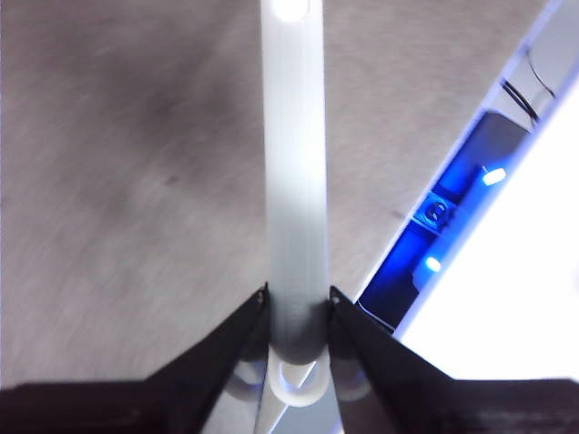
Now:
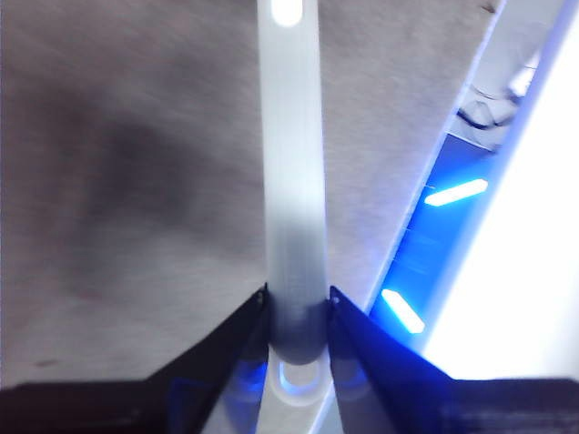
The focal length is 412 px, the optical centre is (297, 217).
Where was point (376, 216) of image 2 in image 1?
[457, 103]
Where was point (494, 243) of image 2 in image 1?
[558, 143]
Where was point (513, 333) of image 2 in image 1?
[561, 223]
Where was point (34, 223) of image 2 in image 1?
[178, 66]
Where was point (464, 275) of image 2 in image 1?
[526, 166]
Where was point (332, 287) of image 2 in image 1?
on the gripper
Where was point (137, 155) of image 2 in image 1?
hidden
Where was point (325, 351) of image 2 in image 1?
moved
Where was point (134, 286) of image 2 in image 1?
[247, 129]
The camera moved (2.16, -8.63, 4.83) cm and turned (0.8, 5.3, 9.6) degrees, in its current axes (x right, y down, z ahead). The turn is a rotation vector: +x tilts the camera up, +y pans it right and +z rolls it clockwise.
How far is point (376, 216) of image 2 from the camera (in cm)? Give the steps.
Same point in image 1: (457, 103)
Lens distortion: small
With the camera's turn undone = (457, 103) rotated by (-0.8, -5.3, -9.6) degrees = (394, 91)
Parallax in y = 91 - 216 = -125 px
Pixels from centre = 91 - 217 = -126 px
Depth = (focal length * move down - pixels from centre * move ahead) / parallax = (412 * (-8.63) - (-126) * 4.83) / (-125) = (-3555.56 - (-608.58)) / (-125) = -2946.98 / (-125) = 23.6 cm
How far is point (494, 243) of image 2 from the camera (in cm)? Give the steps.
Same point in image 1: (558, 143)
Lens distortion: small
With the camera's turn undone = (558, 143) rotated by (-0.8, -5.3, -9.6) degrees = (493, 115)
Parallax in y = 115 - 243 = -128 px
Pixels from centre = 115 - 217 = -102 px
Depth = (focal length * move down - pixels from centre * move ahead) / parallax = (412 * (-8.63) - (-102) * 4.83) / (-128) = (-3555.56 - (-492.66)) / (-128) = -3062.9 / (-128) = 23.9 cm
